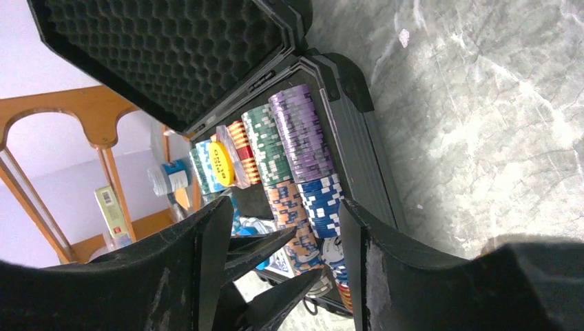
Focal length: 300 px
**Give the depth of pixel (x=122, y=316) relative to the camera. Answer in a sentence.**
From the lens, pixel (x=122, y=316) is about 2.2 inches away.

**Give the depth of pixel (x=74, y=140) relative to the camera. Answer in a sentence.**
From the lens, pixel (x=74, y=140) is about 30.9 inches away.

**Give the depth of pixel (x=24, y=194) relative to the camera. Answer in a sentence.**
From the lens, pixel (x=24, y=194) is about 19.6 inches away.

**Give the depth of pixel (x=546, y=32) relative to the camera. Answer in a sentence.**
From the lens, pixel (x=546, y=32) is about 5.6 inches away.

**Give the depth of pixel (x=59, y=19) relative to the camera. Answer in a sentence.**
From the lens, pixel (x=59, y=19) is about 13.0 inches away.

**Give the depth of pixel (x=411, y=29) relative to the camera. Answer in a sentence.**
From the lens, pixel (x=411, y=29) is about 7.6 inches away.

